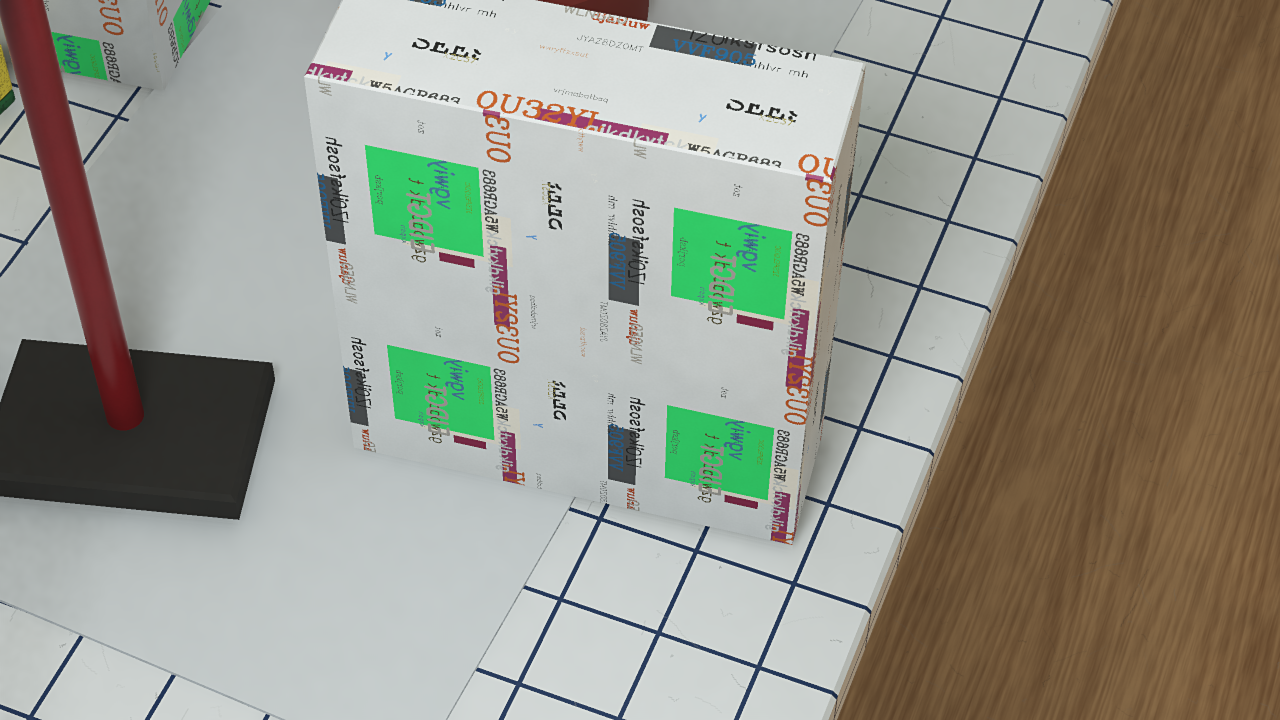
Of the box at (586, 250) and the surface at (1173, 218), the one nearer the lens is the box at (586, 250).
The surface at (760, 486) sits thirty-five inches from the camera.
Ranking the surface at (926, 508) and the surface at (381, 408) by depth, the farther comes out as the surface at (926, 508).
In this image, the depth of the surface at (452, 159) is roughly thirty-one inches.
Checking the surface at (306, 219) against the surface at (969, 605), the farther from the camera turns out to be the surface at (969, 605).
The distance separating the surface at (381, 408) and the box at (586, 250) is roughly five inches.
